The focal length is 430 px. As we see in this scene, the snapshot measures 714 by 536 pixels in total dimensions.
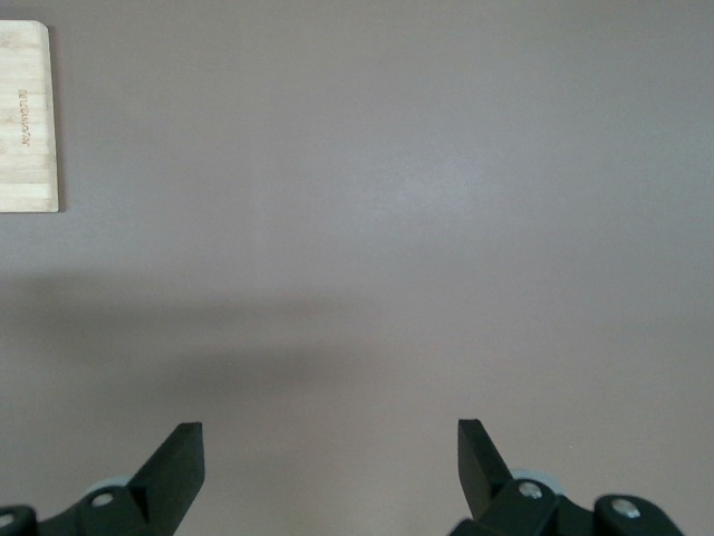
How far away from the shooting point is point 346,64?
56.7 centimetres

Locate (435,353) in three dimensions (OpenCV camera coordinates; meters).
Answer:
(0.105, 0.116, 0.599)

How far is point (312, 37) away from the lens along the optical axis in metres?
0.565

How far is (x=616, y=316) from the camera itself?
0.596m

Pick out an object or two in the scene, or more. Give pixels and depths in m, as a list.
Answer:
- board (28, 118): 0.555 m

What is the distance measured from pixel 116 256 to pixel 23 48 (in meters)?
0.285

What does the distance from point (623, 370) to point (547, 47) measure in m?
0.454

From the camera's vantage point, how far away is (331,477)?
61.2 centimetres

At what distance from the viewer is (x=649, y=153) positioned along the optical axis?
579 millimetres

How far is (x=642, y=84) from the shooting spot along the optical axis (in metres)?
0.572

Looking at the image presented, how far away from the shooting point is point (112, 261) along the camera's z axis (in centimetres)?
58.6

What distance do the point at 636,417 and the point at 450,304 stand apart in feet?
1.030

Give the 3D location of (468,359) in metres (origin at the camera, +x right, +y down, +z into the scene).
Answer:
(0.150, 0.124, 0.599)

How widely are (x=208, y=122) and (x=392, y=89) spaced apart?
0.815ft

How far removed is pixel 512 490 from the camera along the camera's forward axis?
10.8cm
